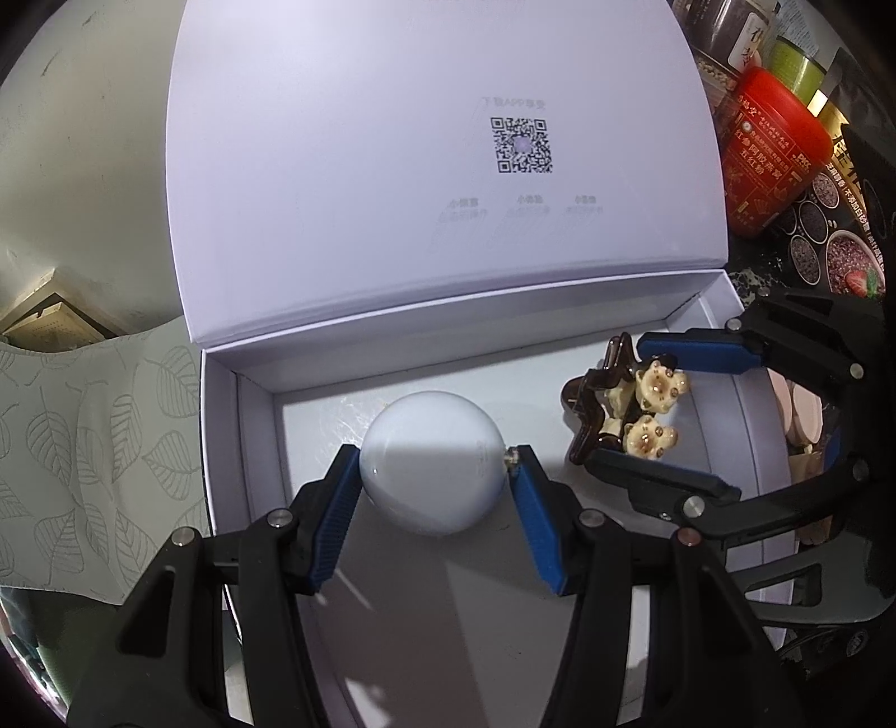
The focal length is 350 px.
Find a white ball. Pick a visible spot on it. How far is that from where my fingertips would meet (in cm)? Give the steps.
Where the fingertips would meet: at (437, 449), depth ≈ 13.1 cm
White ball: at (434, 471), depth ≈ 10.2 cm
Forward = object depth − fingertip depth = 10.2 − 13.1 = -2.9 cm
Right of the fingertips ≈ -0.1 cm
Down from the fingertips ≈ -0.1 cm
Straight-line distance = √(forward² + right² + down²) = √((-2.9)² + (-0.1)² + (-0.1)²) = 2.9 cm
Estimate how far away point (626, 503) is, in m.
0.14
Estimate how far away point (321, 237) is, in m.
0.09
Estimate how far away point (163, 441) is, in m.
0.39
